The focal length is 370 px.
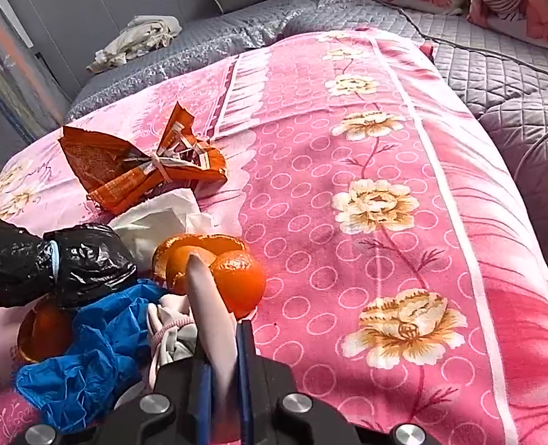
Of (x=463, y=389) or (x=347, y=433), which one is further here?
(x=463, y=389)

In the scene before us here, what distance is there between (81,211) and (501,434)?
37.4cm

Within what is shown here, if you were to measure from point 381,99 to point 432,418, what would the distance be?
258 mm

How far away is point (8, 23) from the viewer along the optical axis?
1396 millimetres

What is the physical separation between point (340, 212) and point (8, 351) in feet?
0.870

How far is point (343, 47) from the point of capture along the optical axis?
413mm

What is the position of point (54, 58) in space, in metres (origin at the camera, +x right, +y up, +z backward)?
(-1.352, 1.075, -1.883)

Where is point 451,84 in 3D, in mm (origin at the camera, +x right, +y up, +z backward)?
(315, 239, -560)

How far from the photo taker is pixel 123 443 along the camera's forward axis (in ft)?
0.192

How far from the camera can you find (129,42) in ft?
5.208

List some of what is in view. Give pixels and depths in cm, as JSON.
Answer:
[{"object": "pale pink cloth scrap", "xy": [207, 292], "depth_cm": 10.6}, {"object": "tied black bag", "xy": [33, 262], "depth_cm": 17.7}, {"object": "orange foil wrapper", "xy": [135, 166], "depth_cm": 29.4}, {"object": "blue crumpled glove", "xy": [87, 370], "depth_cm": 15.8}]

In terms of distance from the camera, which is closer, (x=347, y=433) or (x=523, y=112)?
(x=347, y=433)

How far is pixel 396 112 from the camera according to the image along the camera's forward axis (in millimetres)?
279

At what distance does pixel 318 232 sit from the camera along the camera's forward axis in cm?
21.1

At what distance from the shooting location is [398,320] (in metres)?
0.153

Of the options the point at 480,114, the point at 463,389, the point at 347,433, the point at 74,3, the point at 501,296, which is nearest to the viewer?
the point at 347,433

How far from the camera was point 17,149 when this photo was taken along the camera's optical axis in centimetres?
166.1

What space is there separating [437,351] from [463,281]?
0.039m
